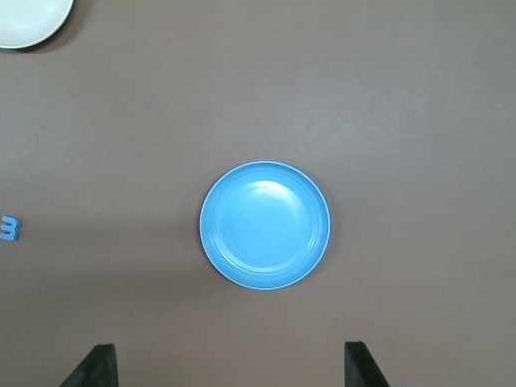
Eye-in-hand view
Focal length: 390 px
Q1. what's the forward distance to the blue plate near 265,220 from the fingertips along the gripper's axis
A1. 0.439 meters

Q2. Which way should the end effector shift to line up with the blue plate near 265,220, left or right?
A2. Right

